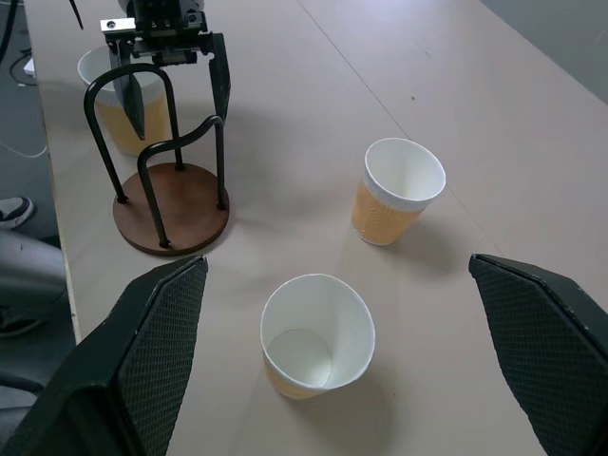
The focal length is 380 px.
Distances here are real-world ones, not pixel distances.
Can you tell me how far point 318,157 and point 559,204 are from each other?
30.4 centimetres

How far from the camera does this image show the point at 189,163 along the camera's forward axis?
38.1 cm

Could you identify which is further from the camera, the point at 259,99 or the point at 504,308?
the point at 259,99

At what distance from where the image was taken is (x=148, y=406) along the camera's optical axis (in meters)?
0.065

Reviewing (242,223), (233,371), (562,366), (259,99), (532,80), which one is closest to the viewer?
(562,366)

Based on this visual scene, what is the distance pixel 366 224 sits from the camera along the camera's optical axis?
0.356 metres

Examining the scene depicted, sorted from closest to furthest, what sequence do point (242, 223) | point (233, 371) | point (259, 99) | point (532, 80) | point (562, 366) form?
point (562, 366), point (233, 371), point (242, 223), point (259, 99), point (532, 80)

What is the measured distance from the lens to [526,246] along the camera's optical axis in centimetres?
40.9

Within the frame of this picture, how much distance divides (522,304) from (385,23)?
0.677 metres

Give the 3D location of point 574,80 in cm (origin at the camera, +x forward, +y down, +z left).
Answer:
(65.1, -26.5, -48.1)

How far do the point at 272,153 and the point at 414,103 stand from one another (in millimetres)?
234

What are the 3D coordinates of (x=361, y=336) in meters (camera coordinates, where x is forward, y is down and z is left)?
(0.248, 0.071, -0.040)

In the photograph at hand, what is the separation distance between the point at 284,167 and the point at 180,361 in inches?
13.49

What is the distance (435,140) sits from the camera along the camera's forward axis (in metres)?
0.483

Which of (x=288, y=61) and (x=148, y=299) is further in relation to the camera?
(x=288, y=61)

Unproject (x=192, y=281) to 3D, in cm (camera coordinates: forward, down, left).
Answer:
(9.2, 1.3, 2.7)

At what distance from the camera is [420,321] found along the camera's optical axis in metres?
0.337

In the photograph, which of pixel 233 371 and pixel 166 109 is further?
pixel 166 109

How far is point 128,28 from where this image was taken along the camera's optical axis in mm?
268

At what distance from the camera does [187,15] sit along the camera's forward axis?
0.272 meters

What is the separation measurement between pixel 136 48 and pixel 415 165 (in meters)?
0.254

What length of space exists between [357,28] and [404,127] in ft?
0.772

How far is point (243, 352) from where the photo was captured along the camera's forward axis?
11.62 inches
